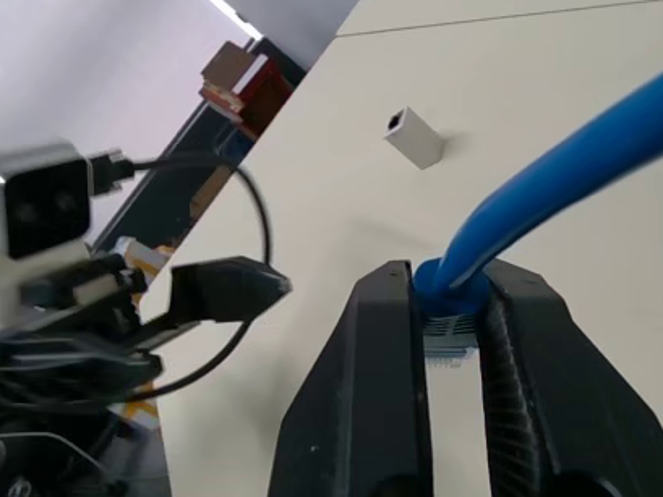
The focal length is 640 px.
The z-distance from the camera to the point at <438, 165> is 41 centimeters.
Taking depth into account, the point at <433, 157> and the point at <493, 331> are 34 centimeters apart.
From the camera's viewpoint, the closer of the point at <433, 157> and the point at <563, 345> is the point at <563, 345>.
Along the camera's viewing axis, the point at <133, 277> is 30 centimeters out.
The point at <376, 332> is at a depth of 7 centimeters.
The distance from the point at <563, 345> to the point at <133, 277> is 26 centimeters.
